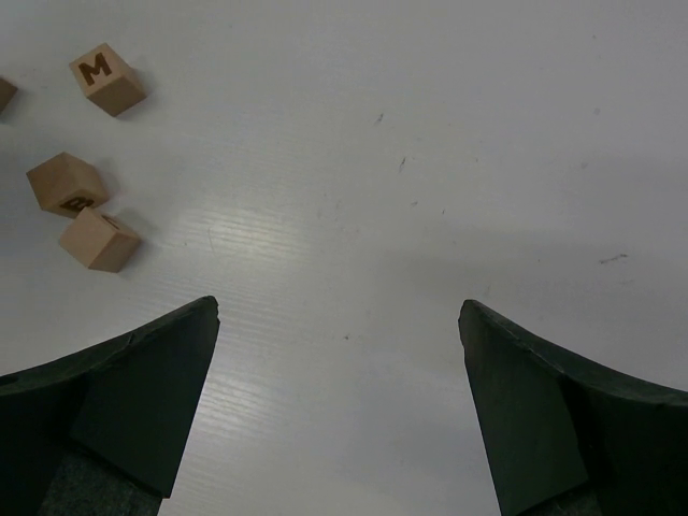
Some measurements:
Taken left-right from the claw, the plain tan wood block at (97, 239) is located 15.6 cm left.
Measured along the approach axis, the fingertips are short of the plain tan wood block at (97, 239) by 9.5 cm.
